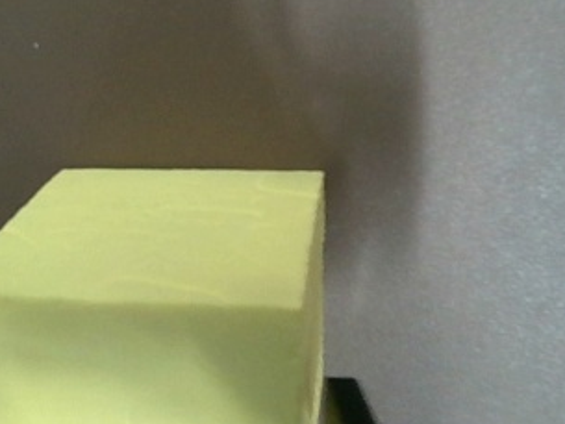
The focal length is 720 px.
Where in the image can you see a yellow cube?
[143,380]

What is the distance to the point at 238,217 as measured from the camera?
142mm

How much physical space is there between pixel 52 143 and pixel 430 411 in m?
0.12

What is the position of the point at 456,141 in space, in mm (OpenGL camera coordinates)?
(37, 15, -158)

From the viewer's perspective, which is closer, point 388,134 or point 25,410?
point 25,410

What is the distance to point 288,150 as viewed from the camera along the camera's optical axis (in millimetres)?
163

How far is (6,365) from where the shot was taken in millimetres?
123

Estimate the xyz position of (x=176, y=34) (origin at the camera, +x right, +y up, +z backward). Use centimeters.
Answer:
(-2.3, 3.9, -15.4)

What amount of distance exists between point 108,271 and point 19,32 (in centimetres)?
6.8

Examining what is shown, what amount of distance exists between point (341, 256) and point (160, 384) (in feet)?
0.21

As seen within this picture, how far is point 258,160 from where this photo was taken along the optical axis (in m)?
0.16

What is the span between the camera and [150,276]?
0.12 metres

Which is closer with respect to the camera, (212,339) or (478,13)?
(212,339)

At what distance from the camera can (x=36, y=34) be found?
0.514ft

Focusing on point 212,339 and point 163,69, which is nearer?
point 212,339

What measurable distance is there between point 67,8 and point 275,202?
64 millimetres

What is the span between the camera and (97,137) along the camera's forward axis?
16.6cm

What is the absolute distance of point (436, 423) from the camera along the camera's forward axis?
0.621ft
